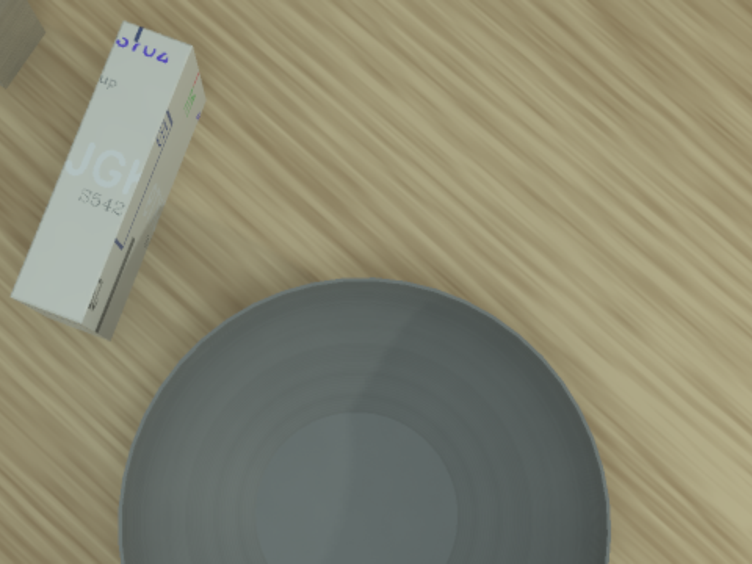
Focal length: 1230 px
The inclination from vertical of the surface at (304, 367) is 55 deg.
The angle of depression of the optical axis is 81 deg.
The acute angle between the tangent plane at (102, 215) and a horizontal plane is 0 deg.
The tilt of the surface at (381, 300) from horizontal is 66 deg.
